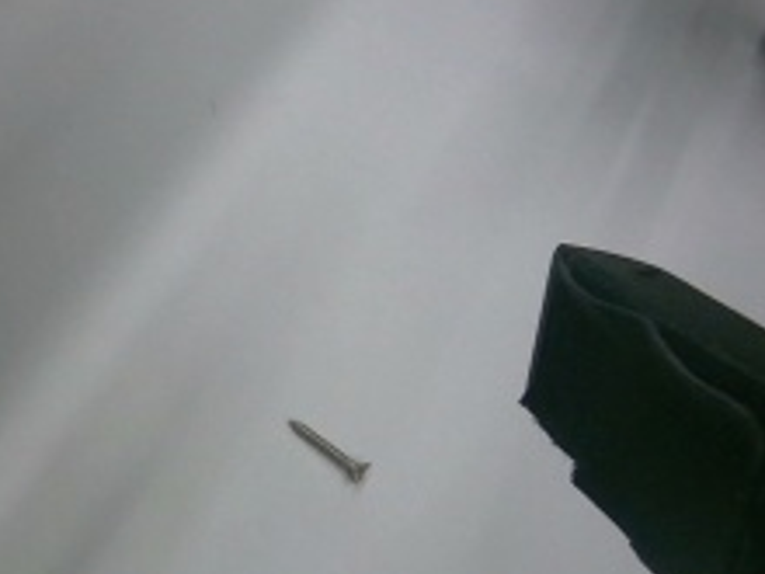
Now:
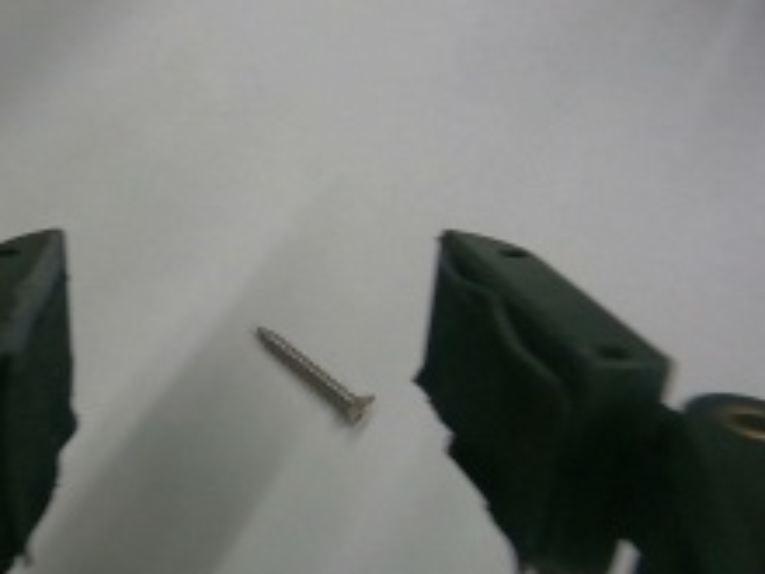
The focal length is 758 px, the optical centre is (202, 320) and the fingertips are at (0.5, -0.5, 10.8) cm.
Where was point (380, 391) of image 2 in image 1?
[374, 459]
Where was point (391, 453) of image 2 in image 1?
[393, 511]
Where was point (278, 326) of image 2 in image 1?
[303, 416]
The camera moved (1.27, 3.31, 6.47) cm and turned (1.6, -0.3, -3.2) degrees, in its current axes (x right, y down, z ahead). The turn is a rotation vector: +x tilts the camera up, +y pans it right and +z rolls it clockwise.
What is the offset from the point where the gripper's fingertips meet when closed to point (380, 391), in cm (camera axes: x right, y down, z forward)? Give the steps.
Match in image 1: (374, 459)
Lens distortion: small
Without the rotation = (374, 459) rotated by (-1.6, 0.3, 3.2) degrees = (370, 491)
Disparity in y = 491 − 391 = 100 px
Pixels from centre = 491 − 320 = 171 px
Depth = (focal length × move down − pixels from centre × move ahead) ÷ disparity = (758 × 3.31 − 171 × 6.47) ÷ 100 = (2508.98 − 1106.37) ÷ 100 = 1402.61 ÷ 100 = 14.0 cm
Right of the camera = (x − centre x) × depth ÷ focal length = (380 − 202) × 14.0 ÷ 758 = 3.3 cm
Down from the camera = (y − centre y) × depth ÷ focal length = (391 − 320) × 14.0 ÷ 758 = 1.3 cm
From the fingertips = (right, down, depth) − fingertips = (3.3, 1.3, 14.0) − (0.5, -0.5, 10.8) = (2.8, 1.8, 3.2) cm
If I closed now, would that point be between the fingertips? no
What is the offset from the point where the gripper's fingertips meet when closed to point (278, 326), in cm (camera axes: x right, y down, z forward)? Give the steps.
Match in image 1: (303, 416)
Lens distortion: small
Without the rotation = (303, 416) rotated by (-1.6, 0.3, 3.2) degrees = (301, 443)
Disparity in y = 443 − 326 = 117 px
Pixels from centre = 443 − 320 = 123 px
Depth = (focal length × move down − pixels from centre × move ahead) ÷ disparity = (758 × 3.31 − 123 × 6.47) ÷ 117 = (2508.98 − 795.81) ÷ 117 = 1713.17 ÷ 117 = 14.6 cm
Right of the camera = (x − centre x) × depth ÷ focal length = (278 − 202) × 14.6 ÷ 758 = 1.5 cm
Down from the camera = (y − centre y) × depth ÷ focal length = (326 − 320) × 14.6 ÷ 758 = 0.1 cm
From the fingertips = (right, down, depth) − fingertips = (1.5, 0.1, 14.6) − (0.5, -0.5, 10.8) = (1.0, 0.6, 3.8) cm
If I closed now, would that point be between the fingertips? no
